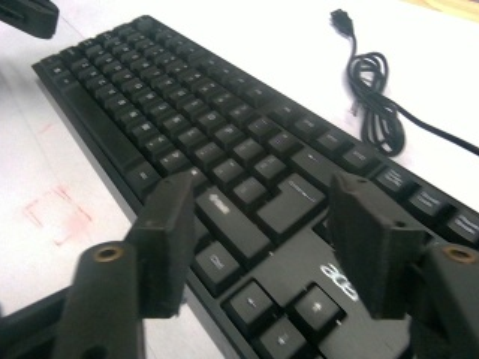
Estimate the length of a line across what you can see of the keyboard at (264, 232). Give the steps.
Real size ≈ 13.4 cm
Edges: (206, 328), (330, 125)
Size in pixels = √((330 - 206)² + (328 - 125)²) = 238 px
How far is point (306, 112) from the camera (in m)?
0.211
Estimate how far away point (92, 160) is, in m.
0.228
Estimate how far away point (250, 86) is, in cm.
23.6
